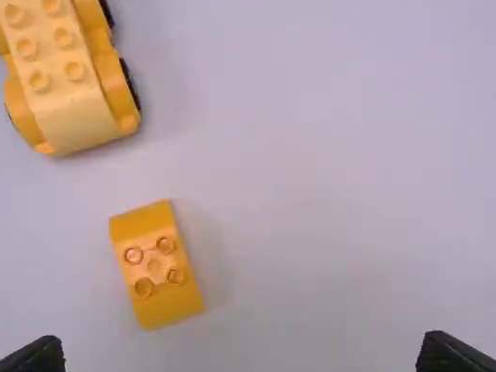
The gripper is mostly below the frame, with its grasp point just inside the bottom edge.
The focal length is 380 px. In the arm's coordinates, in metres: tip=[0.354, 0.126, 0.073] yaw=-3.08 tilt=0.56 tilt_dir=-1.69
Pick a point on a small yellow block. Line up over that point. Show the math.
Small yellow block: at (146, 237)
Where the gripper would land: (221, 302)
Offset right in the image ≈ -0.037 m
Offset up in the image ≈ 0.034 m
Image right, in the arm's axes = (cos(yaw), sin(yaw)) = (cos(-3.08), sin(-3.08)) = (-0.998, -0.062)
Image up, in the arm's axes = (-sin(yaw), cos(yaw)) = (0.062, -0.998)
Move = offset right × image right + offset up × image up = -0.037 × (-0.998, -0.062) + 0.034 × (0.062, -0.998) = (0.039, -0.032) m
Target = tip + move = (0.354, 0.126) + (0.039, -0.032) = (0.393, 0.094) m
Length of the move = √(0.039² + (-0.032)²) = 0.050 m
Lined up already (within 0.02 m)? 0.050 ≥ 0.02, so no
